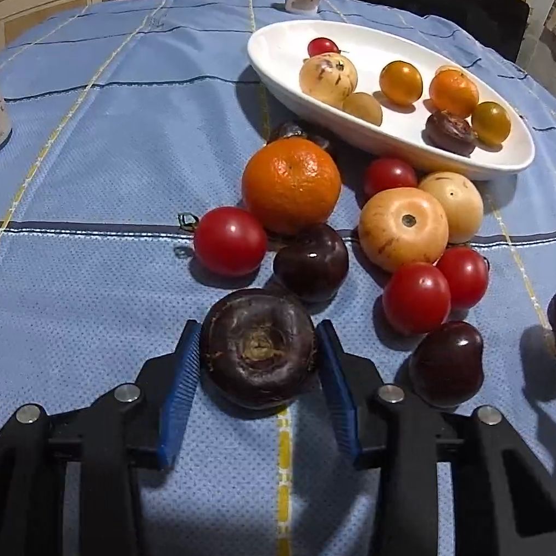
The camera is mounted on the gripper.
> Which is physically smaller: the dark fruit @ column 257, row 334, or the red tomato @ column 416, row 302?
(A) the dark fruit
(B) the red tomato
(B)
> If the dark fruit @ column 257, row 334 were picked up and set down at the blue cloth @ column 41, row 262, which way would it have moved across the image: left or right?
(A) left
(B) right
(A)
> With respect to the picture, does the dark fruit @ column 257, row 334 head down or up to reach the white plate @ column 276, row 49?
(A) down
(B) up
(B)
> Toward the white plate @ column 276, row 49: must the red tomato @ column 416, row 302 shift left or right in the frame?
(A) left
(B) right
(A)
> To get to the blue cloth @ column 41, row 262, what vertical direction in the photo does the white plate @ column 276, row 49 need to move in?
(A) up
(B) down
(B)
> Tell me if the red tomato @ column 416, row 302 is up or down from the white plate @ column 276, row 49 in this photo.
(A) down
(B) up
(A)
